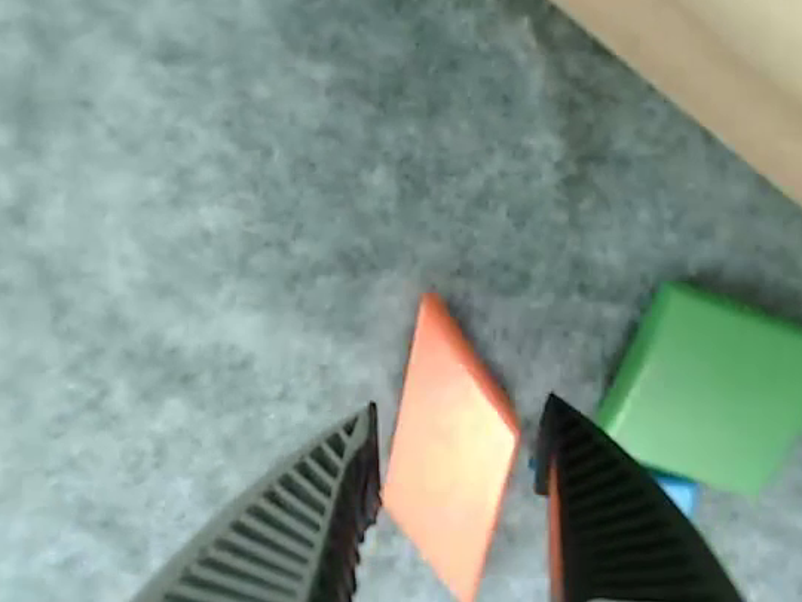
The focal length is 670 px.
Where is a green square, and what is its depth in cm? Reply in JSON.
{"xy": [719, 388], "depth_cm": 13.6}
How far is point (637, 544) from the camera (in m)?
0.090
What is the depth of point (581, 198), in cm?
13.3
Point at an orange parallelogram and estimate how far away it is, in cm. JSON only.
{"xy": [450, 446], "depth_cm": 14.8}
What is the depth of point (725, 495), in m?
0.154
